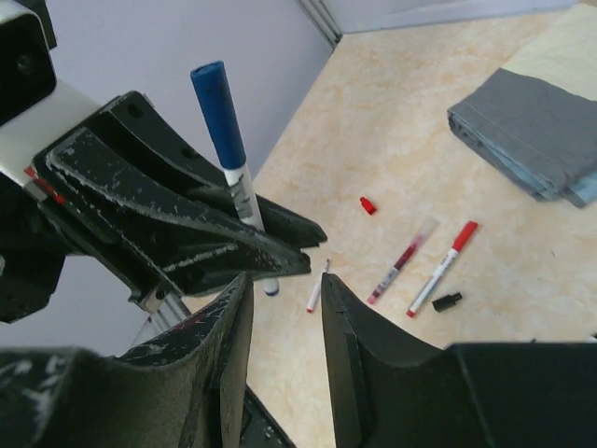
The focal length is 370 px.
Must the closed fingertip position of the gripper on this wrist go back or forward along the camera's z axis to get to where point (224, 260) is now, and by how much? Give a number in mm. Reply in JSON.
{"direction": "forward", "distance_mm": 36}

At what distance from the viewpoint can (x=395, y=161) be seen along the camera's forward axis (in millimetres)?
581

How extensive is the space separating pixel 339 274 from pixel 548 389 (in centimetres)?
52.8

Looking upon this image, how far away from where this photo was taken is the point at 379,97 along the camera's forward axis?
0.667 m

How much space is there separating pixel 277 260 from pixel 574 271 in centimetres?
35.4

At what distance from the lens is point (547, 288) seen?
14.84 inches

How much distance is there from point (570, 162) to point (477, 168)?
11.6 cm

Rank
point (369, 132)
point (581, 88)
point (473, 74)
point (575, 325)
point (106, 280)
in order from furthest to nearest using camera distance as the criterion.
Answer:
point (106, 280), point (369, 132), point (473, 74), point (581, 88), point (575, 325)

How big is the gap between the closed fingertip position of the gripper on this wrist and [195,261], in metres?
0.065

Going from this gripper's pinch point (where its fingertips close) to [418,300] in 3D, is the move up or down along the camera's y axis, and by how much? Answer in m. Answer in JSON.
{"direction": "down", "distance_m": 0.070}

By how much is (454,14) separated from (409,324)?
0.544 metres

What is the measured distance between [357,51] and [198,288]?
72.4 cm

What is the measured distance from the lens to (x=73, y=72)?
0.616 metres

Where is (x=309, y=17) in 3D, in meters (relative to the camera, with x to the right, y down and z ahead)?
(0.025, -0.489, 0.846)

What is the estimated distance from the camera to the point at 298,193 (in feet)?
2.284

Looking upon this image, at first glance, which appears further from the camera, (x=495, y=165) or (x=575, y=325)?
(x=495, y=165)

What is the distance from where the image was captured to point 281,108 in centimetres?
87.8

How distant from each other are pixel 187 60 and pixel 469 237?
24.20 inches

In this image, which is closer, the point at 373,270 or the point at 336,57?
the point at 373,270

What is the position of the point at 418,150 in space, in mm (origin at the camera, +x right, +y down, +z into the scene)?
(184, -117, 559)

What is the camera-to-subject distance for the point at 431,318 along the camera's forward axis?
1.441 feet

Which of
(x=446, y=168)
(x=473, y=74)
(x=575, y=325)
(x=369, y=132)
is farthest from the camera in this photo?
(x=369, y=132)

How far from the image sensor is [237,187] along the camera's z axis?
15.4 centimetres

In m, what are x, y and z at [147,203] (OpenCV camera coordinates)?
(-0.068, -0.011, 0.164)

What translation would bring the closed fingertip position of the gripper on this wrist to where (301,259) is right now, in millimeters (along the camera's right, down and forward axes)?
(5, -5, 18)

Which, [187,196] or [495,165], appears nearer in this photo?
[187,196]

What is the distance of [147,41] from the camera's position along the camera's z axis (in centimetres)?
66.8
